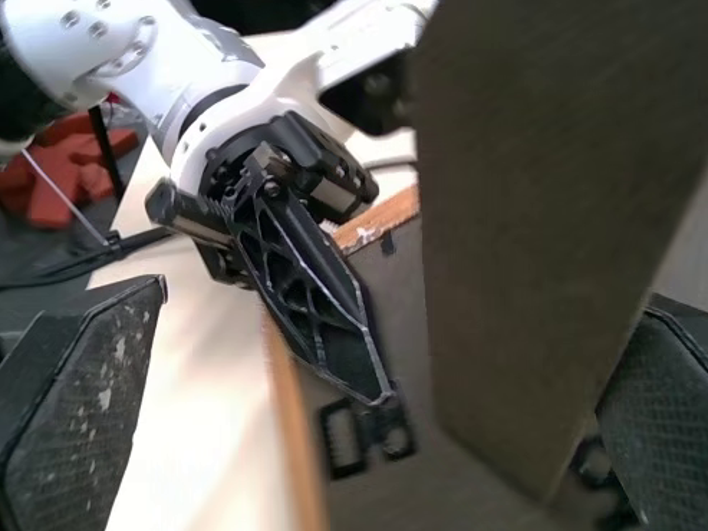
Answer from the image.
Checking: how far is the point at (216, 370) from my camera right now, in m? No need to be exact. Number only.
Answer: 0.27
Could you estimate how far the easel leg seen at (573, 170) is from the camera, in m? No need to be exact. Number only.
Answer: 0.06
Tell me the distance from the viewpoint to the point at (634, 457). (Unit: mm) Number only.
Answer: 81
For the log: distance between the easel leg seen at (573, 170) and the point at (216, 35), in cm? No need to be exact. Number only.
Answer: 22
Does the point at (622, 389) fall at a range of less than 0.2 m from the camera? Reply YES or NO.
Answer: YES
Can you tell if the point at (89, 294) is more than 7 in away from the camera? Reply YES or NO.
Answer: NO
